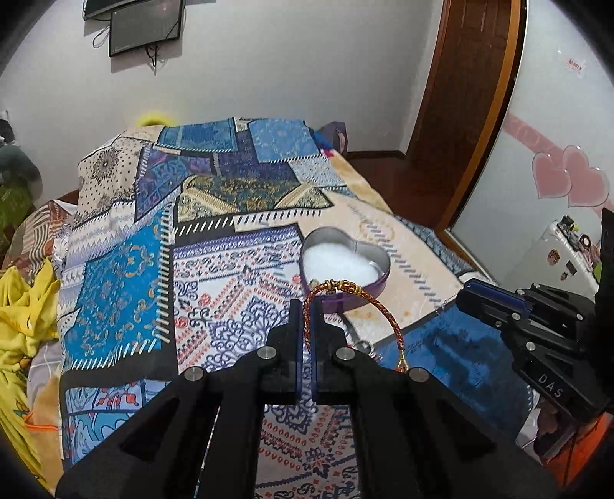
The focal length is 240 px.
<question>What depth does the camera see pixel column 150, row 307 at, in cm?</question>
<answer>19.6</answer>
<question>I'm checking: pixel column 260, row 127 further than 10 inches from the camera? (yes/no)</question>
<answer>yes</answer>
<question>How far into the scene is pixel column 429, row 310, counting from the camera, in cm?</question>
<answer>22.4</answer>
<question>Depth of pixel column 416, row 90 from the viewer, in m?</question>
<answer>1.588</answer>
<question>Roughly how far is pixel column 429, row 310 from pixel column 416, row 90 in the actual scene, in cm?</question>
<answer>217.2</answer>
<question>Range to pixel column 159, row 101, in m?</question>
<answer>0.923</answer>
